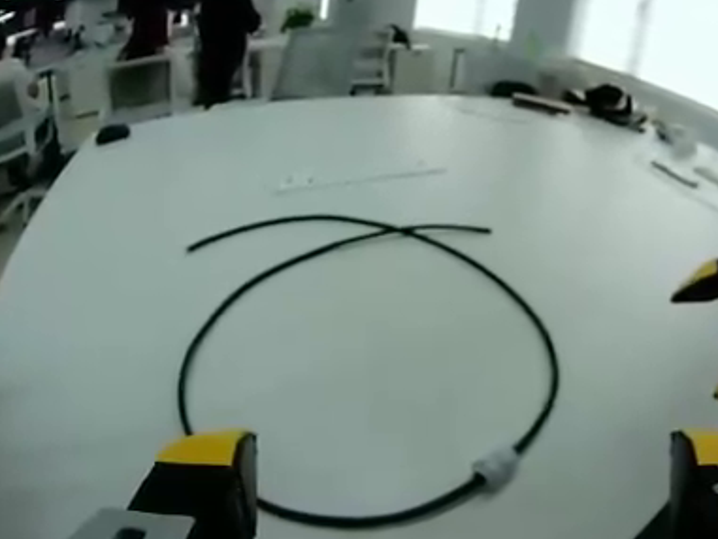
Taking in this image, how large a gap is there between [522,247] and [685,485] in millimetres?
440

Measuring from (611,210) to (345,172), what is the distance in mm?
462

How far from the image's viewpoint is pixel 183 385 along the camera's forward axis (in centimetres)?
29.3

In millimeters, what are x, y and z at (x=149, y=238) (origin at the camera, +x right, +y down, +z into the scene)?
(-278, -37, 471)

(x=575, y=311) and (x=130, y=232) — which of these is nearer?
(x=575, y=311)

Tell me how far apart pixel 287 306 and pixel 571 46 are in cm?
284.6

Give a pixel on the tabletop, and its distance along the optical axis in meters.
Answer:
[381, 349], 0.335 meters

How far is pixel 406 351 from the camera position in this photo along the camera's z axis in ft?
1.097

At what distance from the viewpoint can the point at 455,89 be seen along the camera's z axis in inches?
118.21

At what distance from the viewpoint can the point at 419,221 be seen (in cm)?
51.9

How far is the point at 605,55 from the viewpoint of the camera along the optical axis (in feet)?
6.511

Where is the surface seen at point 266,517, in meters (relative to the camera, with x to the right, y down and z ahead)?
(-0.068, 0.153, 0.214)

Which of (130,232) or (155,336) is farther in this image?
(130,232)

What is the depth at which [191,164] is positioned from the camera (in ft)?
2.200

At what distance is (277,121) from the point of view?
903 millimetres

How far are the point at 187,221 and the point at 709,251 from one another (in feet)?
2.667

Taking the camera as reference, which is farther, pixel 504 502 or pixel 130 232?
pixel 130 232

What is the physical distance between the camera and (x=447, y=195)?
1.926 feet
